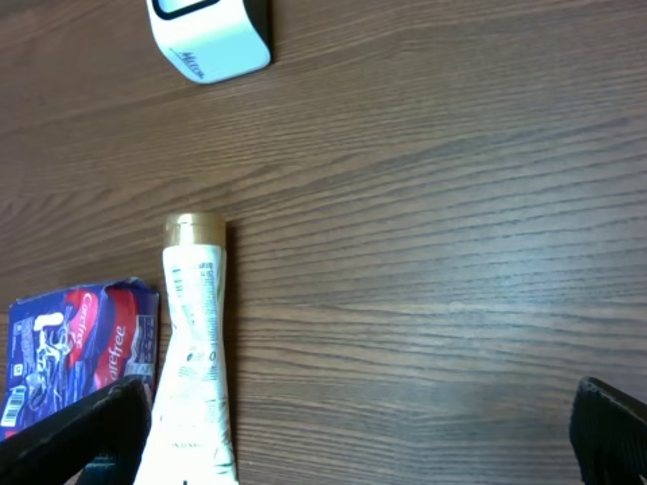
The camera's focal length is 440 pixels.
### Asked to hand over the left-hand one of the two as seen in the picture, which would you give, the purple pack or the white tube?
the purple pack

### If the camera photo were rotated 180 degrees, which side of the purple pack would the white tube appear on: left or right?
left

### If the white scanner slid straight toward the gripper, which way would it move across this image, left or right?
right

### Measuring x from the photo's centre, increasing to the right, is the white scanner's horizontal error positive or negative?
negative

